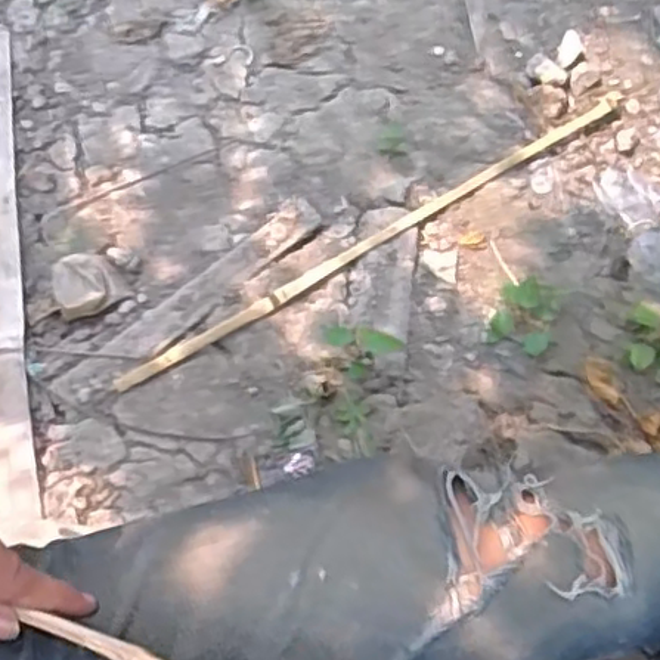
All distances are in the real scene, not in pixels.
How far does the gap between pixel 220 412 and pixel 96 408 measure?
0.377 feet

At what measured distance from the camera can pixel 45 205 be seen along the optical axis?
0.892m

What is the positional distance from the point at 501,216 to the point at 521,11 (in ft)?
0.932

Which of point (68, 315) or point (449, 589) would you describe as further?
point (68, 315)

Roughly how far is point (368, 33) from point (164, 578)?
734 mm

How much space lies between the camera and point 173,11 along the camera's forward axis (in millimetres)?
983

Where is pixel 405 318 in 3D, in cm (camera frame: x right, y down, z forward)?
(7.5, -1.2, 83.3)

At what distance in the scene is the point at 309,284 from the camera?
0.844 m

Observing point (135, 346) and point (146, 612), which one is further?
point (135, 346)

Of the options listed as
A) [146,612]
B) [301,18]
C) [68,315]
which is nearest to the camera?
[146,612]

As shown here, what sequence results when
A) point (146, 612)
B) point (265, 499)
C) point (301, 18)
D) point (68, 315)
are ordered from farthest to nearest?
point (301, 18) → point (68, 315) → point (265, 499) → point (146, 612)

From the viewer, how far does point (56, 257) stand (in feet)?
2.831

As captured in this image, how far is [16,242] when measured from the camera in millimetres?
855

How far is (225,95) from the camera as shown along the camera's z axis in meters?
0.939

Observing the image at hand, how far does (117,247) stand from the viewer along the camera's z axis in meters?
0.863

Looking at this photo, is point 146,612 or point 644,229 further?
point 644,229

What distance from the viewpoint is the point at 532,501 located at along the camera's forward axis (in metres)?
0.476

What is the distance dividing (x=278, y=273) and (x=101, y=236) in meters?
0.187

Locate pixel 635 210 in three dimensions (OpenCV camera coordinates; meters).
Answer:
(0.328, -0.128, 0.880)

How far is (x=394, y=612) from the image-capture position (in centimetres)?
43.7

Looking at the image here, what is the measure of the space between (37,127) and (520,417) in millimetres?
595

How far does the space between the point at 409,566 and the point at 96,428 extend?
43.3cm

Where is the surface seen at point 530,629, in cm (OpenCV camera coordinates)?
(10.9, 16.2, 45.4)
